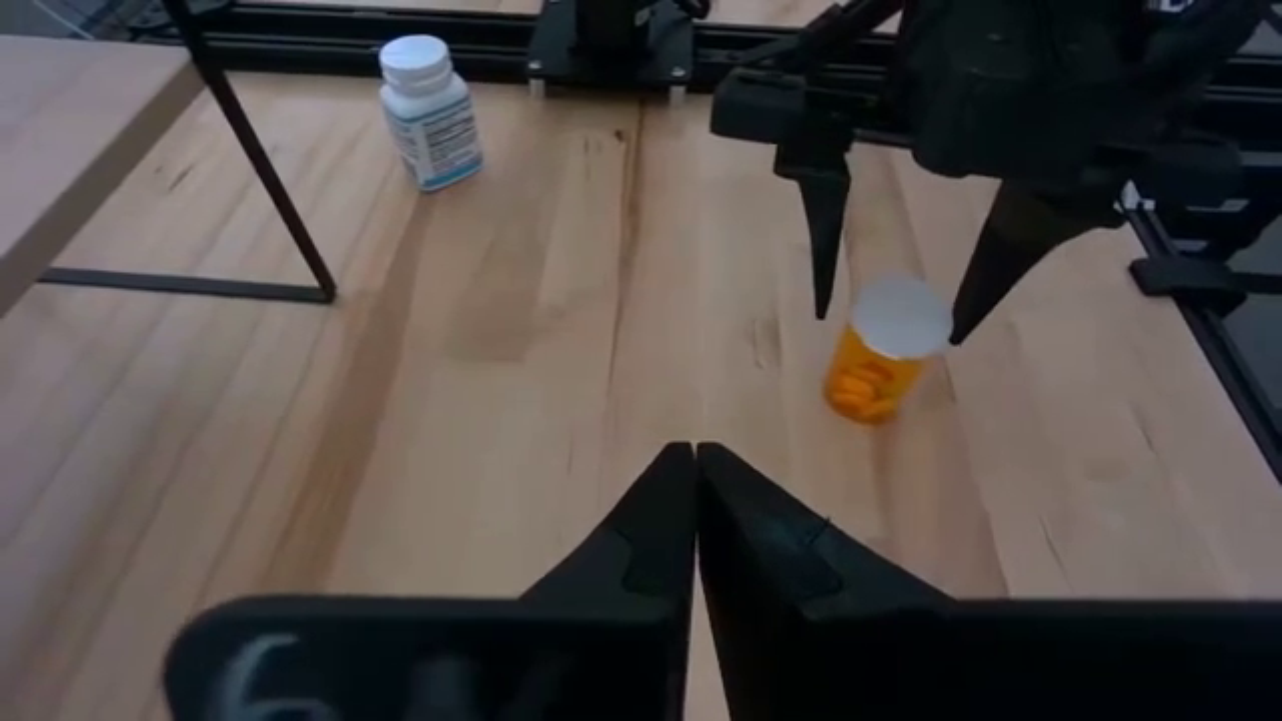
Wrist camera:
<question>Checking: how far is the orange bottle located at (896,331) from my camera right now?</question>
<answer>0.283 m</answer>
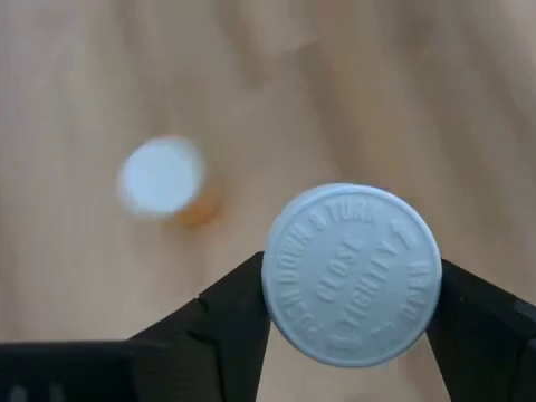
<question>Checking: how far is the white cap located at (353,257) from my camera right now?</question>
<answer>0.086 m</answer>
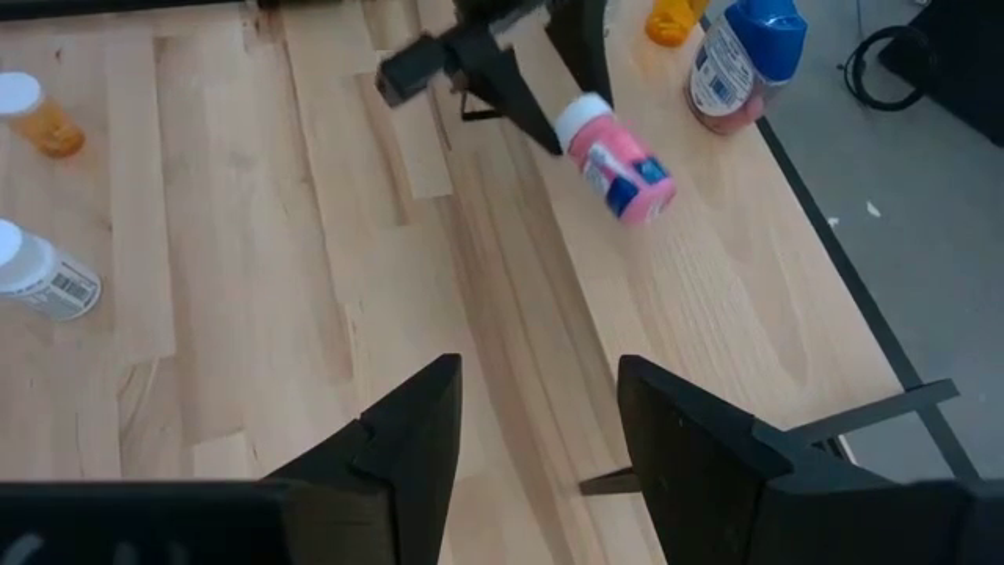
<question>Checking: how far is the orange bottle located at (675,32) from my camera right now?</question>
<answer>0.431 m</answer>
